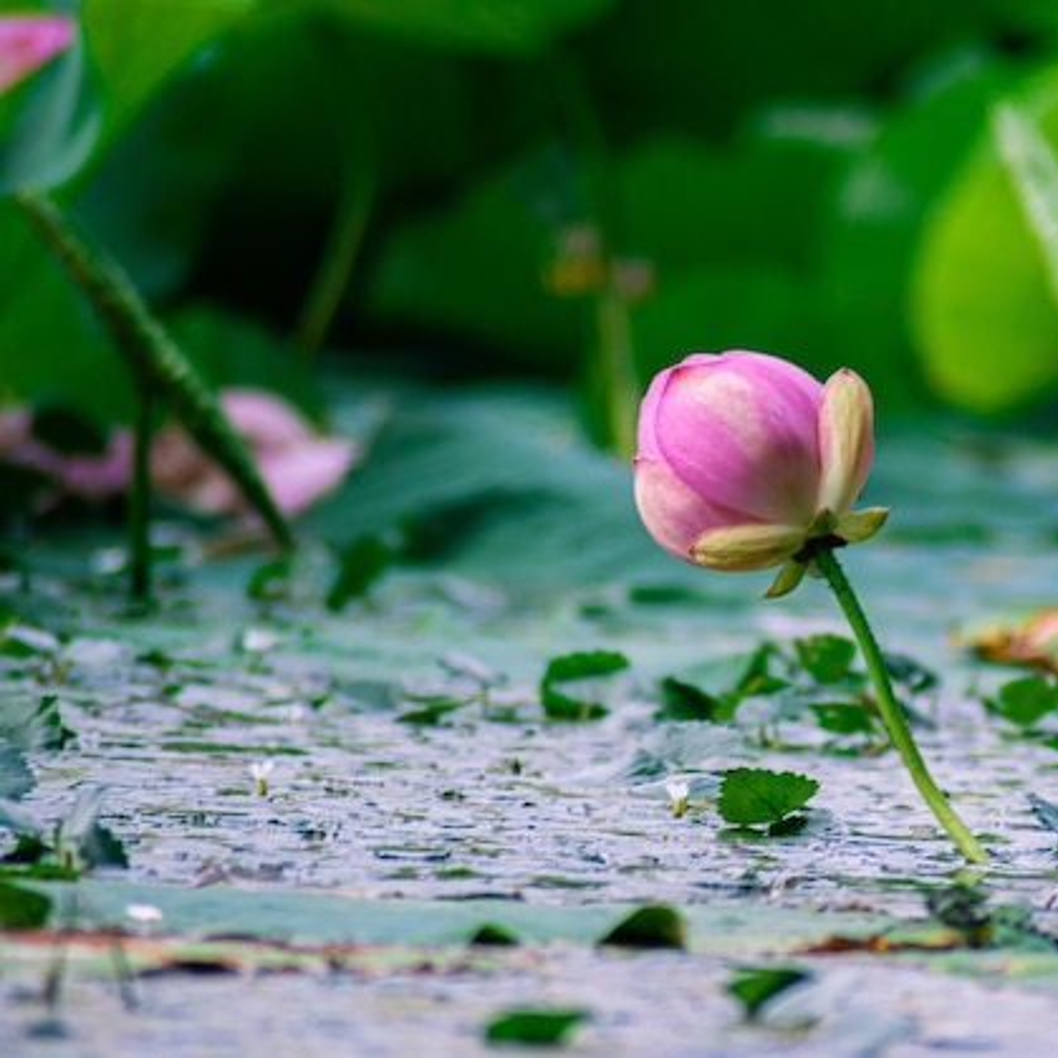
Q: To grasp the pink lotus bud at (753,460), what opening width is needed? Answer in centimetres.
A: The width of the pink lotus bud at (753,460) is 9 cm.
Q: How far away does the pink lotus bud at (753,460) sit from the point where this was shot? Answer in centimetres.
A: The camera is separated from the pink lotus bud at (753,460) by 112 cm.
